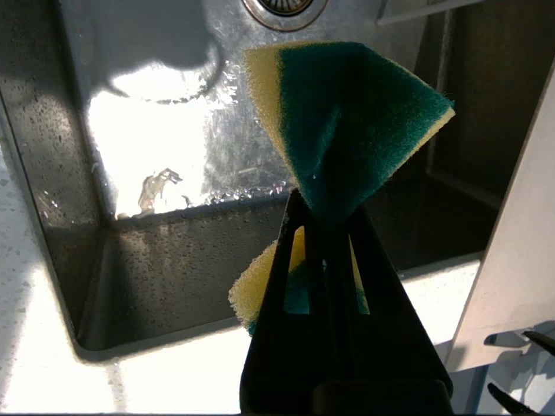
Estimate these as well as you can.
The spot at (x=486, y=344) has a depth from the camera of 44.2 centimetres.
The depth of the spot at (x=525, y=188) is 35.6 centimetres.
Of the two, the spot at (x=546, y=252) and the spot at (x=444, y=23), the one nearest the camera is the spot at (x=546, y=252).
In this image, the depth of the spot at (x=293, y=32) is roughly 46.3 centimetres.
The estimated depth of the spot at (x=162, y=260) from the camera is 40.2 centimetres.
The distance between the lens and the spot at (x=192, y=294) is 35.3 centimetres.
